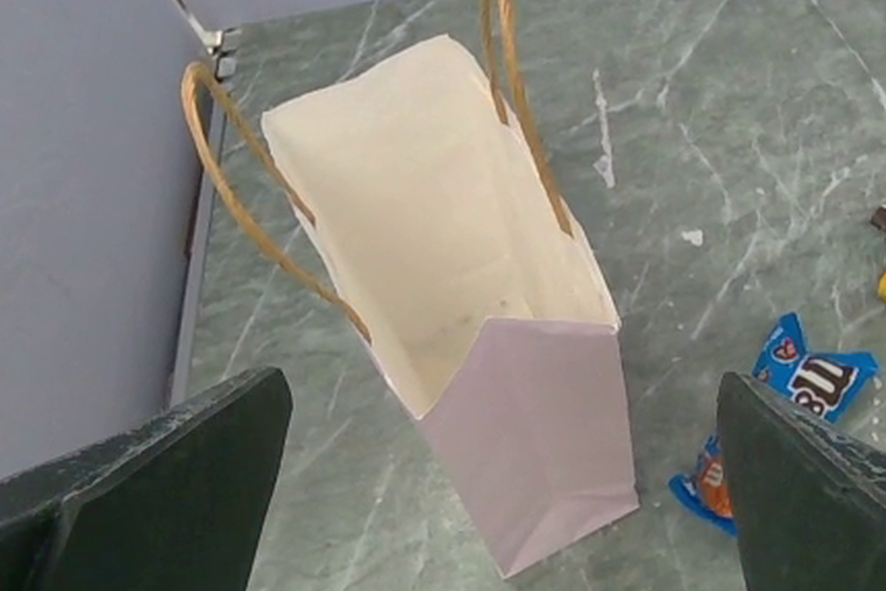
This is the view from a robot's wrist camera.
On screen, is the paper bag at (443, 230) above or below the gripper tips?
In the image, the paper bag at (443, 230) is above the gripper tips.
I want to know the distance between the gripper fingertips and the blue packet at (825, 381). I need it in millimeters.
About 304 mm from the blue packet at (825, 381).
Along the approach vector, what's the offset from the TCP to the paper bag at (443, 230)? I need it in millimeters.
Around 210 mm to go.
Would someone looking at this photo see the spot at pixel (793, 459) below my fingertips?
Yes.
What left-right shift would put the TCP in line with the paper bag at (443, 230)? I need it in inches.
2 in to the left or so.
